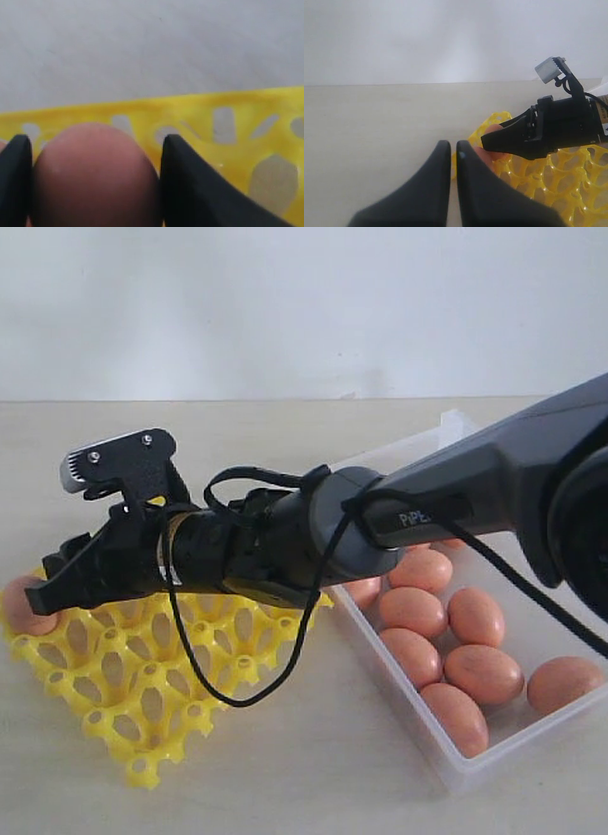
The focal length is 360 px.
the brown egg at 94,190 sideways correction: left 1 millimeter
